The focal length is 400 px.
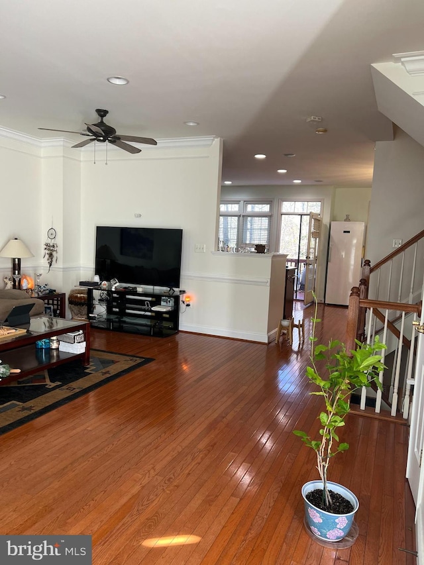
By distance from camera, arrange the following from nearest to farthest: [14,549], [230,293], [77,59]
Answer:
[14,549], [77,59], [230,293]

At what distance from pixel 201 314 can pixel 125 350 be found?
1401 mm

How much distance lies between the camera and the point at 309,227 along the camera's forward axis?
883cm

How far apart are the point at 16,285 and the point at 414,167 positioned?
5.64m

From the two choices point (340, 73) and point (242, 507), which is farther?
point (340, 73)

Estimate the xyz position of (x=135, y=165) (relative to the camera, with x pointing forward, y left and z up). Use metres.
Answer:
(6.08, 1.15, 1.77)

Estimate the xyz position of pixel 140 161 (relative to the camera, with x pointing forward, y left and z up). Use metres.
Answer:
(6.04, 1.08, 1.82)

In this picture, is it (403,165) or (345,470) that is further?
(403,165)

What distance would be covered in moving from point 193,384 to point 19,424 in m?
1.55

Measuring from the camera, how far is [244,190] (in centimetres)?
1052

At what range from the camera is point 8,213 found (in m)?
5.72

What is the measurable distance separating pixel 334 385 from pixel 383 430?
1.51 m

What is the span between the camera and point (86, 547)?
180 cm

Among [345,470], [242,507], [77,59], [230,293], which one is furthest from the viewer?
[230,293]

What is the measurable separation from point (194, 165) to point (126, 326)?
2.56 m

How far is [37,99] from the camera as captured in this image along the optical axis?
423 centimetres

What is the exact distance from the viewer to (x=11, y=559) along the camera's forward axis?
1.72m

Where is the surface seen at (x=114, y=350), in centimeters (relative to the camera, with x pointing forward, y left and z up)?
(488, 118, -83)

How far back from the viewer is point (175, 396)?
3.56m

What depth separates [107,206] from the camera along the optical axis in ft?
20.8

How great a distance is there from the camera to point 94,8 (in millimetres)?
2510

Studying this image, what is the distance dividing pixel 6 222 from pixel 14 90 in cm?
223
